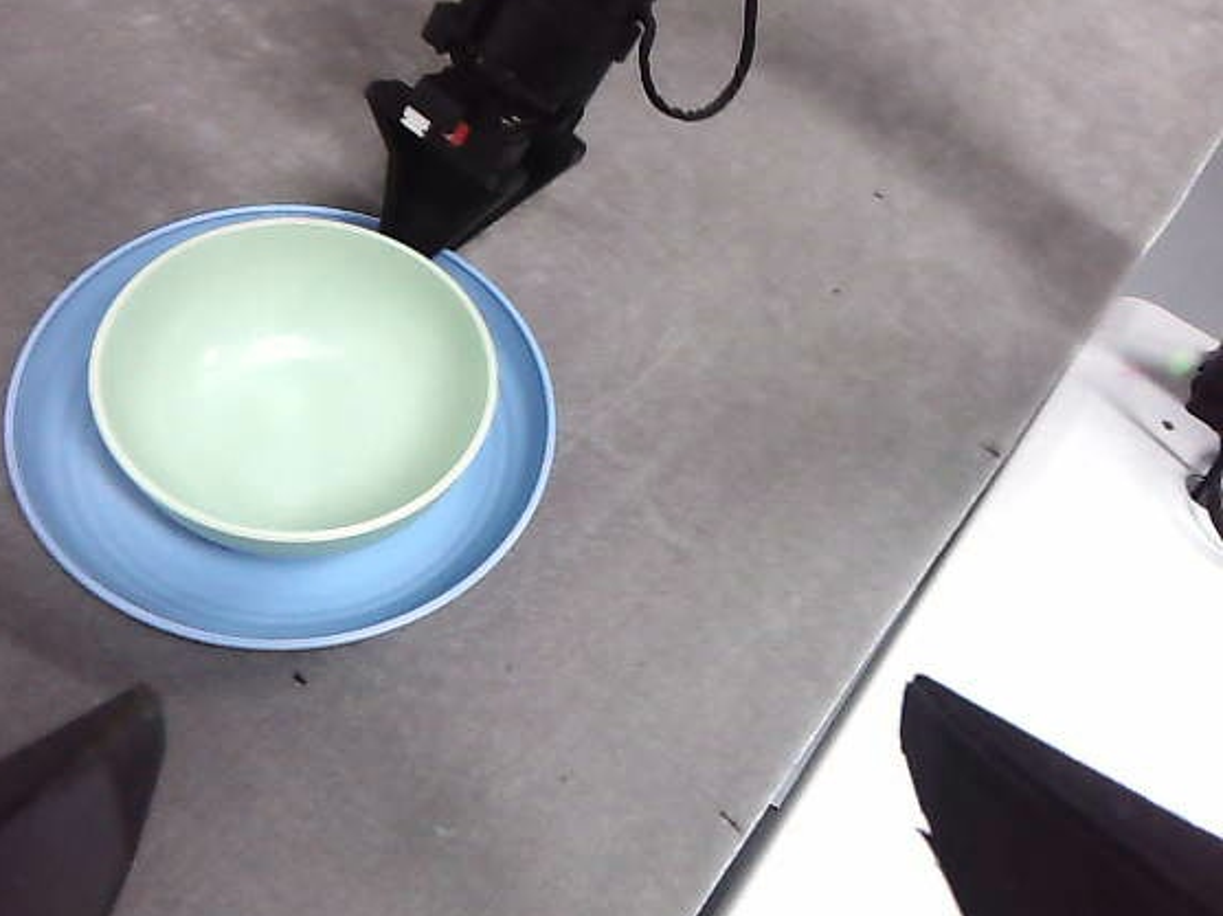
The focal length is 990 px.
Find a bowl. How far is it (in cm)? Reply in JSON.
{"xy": [293, 370], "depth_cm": 40.6}
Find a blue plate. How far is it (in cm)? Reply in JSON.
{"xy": [172, 578], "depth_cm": 35.5}
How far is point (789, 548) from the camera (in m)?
0.413
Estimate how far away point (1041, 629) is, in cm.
41.3
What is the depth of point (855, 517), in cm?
42.7
